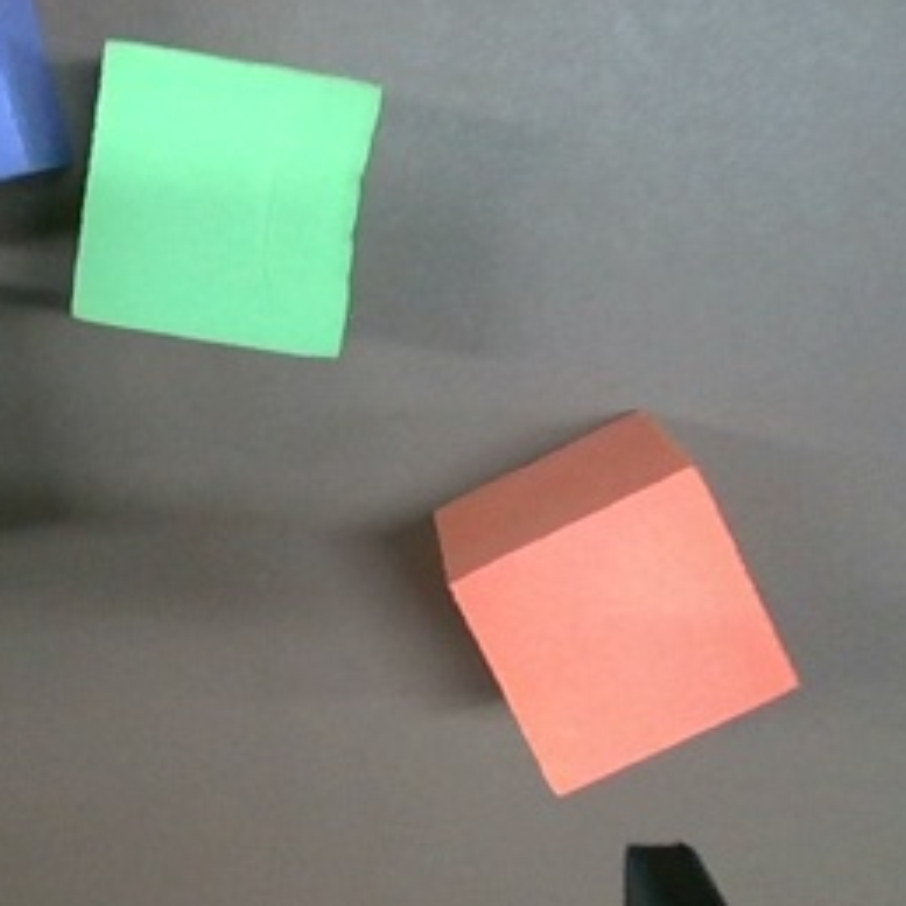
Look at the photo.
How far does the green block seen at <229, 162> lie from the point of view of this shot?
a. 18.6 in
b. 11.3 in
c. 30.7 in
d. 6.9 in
b.
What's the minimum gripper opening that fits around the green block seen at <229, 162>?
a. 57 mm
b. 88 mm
a.
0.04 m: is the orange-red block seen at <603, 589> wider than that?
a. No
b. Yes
b.
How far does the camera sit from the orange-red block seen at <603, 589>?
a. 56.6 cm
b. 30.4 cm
b.
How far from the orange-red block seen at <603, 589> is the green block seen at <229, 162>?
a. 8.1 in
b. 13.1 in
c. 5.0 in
c.
